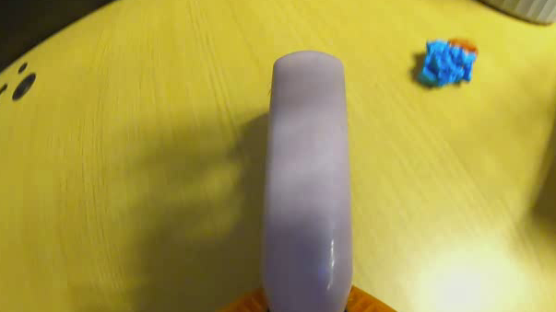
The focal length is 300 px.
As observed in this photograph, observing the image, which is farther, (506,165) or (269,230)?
(506,165)

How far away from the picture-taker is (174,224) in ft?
0.60

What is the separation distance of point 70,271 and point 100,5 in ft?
1.34

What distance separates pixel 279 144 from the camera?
0.13 m

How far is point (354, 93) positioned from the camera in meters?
0.21

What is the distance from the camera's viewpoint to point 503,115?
0.19m

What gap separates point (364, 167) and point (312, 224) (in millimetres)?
85

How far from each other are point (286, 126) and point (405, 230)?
0.10m

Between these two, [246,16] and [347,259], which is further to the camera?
[246,16]

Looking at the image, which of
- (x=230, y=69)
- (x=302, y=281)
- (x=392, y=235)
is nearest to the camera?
(x=302, y=281)

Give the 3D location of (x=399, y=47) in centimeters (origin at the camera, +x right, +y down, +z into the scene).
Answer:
(10.5, -10.9, 22.7)

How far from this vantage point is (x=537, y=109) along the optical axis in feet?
0.61

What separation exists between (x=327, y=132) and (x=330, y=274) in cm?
7.1

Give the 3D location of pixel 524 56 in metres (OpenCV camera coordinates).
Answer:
(0.258, -0.121, 0.214)

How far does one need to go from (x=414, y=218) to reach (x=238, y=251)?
4.41 inches

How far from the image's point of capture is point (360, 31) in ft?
0.79

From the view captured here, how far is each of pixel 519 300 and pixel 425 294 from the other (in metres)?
0.08

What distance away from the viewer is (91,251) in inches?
7.06

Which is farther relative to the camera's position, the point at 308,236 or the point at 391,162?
the point at 391,162

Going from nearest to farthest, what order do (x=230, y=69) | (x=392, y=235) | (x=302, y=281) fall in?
(x=302, y=281) < (x=392, y=235) < (x=230, y=69)

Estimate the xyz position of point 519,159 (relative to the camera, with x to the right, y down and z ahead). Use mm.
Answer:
(183, 4, 170)

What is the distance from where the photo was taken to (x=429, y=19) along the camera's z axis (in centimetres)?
24.1

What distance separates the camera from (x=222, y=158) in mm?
200
